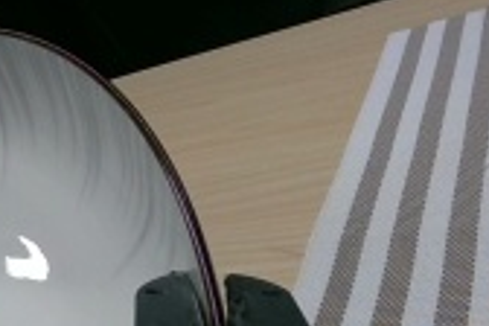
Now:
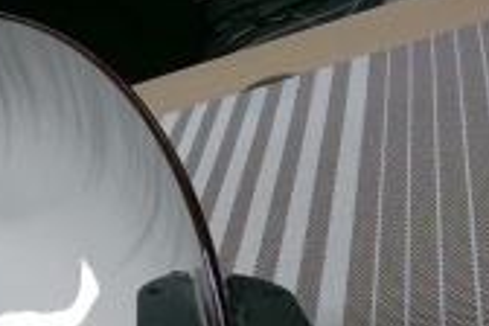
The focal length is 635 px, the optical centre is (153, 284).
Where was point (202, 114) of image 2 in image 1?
[442, 29]
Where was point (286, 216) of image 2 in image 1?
out of view
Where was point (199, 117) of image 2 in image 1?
[438, 32]
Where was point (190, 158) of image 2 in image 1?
[440, 67]
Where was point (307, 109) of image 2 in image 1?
out of view
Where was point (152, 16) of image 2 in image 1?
[272, 4]
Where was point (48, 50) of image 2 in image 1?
moved
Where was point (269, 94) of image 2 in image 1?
out of view
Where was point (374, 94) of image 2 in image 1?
out of view
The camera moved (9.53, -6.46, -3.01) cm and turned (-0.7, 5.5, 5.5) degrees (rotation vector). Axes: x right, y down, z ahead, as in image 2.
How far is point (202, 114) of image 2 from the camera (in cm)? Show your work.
In image 1: (442, 29)
Lens distortion: small
With the camera's turn undone = (442, 29) rotated by (0.7, -5.5, -5.5) degrees = (348, 6)
Parallax in x = 348 - 202 = 146 px
Pixels from centre = 348 - 153 = 195 px
Depth = (focal length * move right - pixels from centre * move ahead) / parallax = (635 * 9.53 - 195 * (-3.01)) / 146 = (6051.55 - (-586.95)) / 146 = 6638.5 / 146 = 45.5 cm
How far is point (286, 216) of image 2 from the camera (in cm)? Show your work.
In image 1: out of view, so can't triangulate
Depth ~ 32.4 cm
